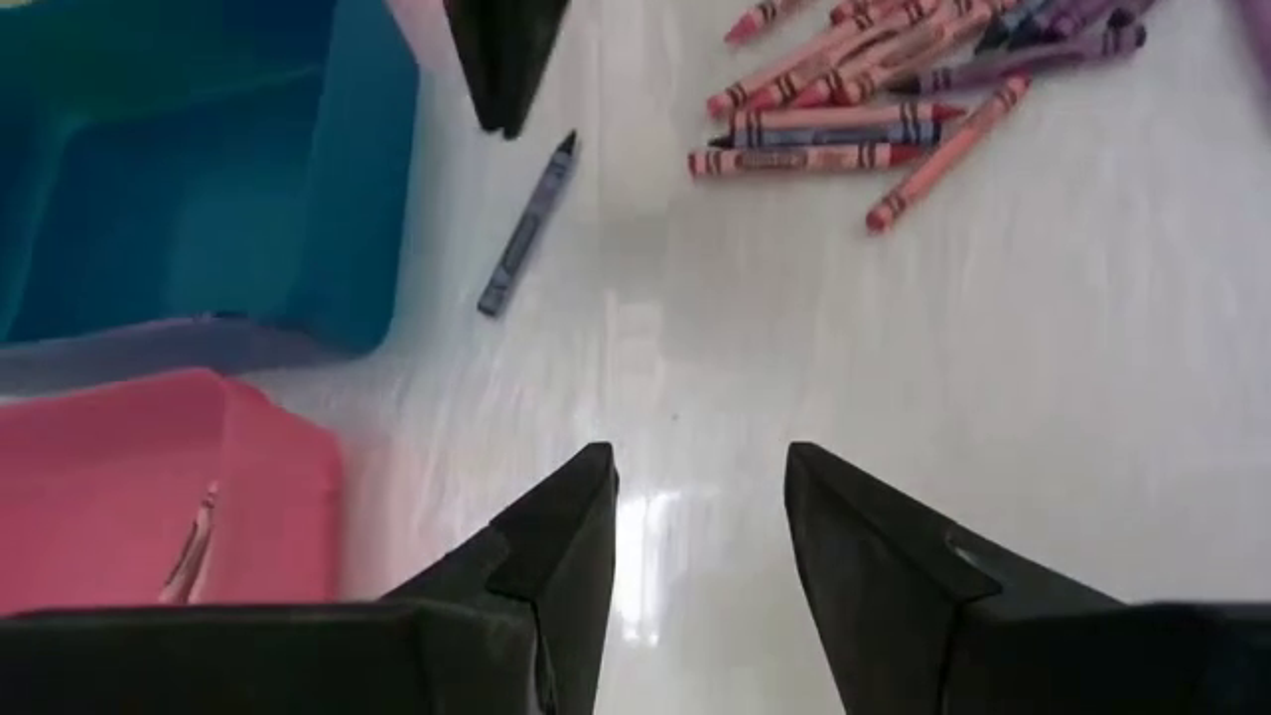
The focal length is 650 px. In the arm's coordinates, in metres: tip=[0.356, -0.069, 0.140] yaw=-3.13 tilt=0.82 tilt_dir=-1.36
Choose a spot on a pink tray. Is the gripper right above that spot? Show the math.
Pink tray: at (140, 495)
Going straight down, the gripper lands at: (752, 581)
Offset right in the picture ≈ -0.274 m
Offset up in the picture ≈ 0.043 m
Picture right, in the arm's axes = (cos(yaw), sin(yaw)) = (cos(-3.13), sin(-3.13)) = (-1.000, -0.012)
Picture up, in the arm's axes = (-sin(yaw), cos(yaw)) = (0.012, -1.000)
Move = offset right × picture right + offset up × picture up = -0.274 × (-1.000, -0.012) + 0.043 × (0.012, -1.000) = (0.275, -0.040) m
Target = tip + move = (0.356, -0.069) + (0.275, -0.040) = (0.631, -0.109) m
Distance to move = √(0.275² + (-0.040)²) = 0.278 m
Lined up (within 0.02 m)? 0.278 ≥ 0.02, so no
